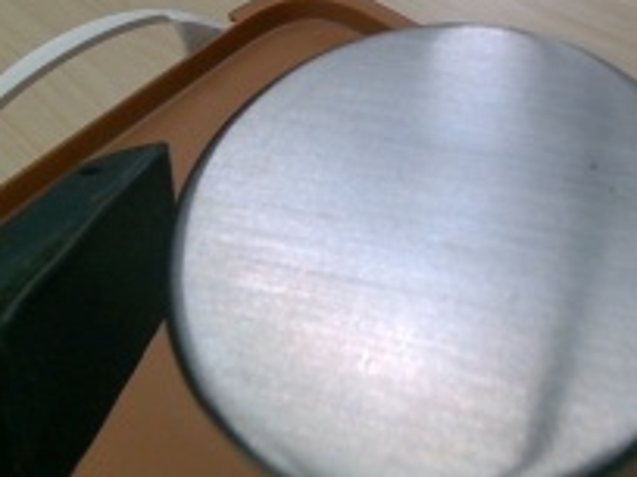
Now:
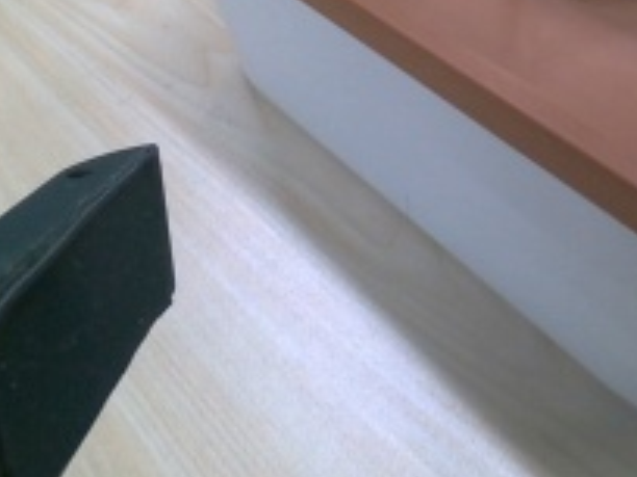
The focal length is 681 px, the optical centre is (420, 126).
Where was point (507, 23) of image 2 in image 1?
out of view
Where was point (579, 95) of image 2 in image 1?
out of view
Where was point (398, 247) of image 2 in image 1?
out of view
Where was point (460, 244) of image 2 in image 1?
out of view
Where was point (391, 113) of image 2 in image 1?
out of view
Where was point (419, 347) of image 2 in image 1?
out of view
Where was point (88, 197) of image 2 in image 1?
on the gripper
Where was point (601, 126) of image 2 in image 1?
out of view
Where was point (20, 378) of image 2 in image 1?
on the gripper
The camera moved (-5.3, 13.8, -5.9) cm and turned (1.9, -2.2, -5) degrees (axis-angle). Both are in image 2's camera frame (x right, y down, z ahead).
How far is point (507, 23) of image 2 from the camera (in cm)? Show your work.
Match in image 1: out of view, so can't triangulate
Depth by eye ≈ 17.1 cm
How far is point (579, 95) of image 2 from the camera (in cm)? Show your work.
Match in image 1: out of view, so can't triangulate
Depth by eye ≈ 15.3 cm
